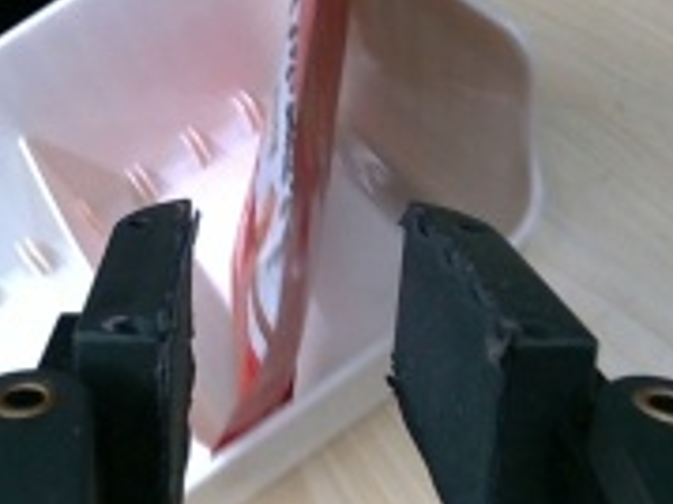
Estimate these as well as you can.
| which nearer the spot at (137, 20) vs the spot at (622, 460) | spot at (622, 460) |
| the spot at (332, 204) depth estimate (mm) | 300 |
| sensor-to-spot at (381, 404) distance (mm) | 258 |
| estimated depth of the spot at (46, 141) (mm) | 273 |
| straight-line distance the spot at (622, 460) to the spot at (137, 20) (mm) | 236 |
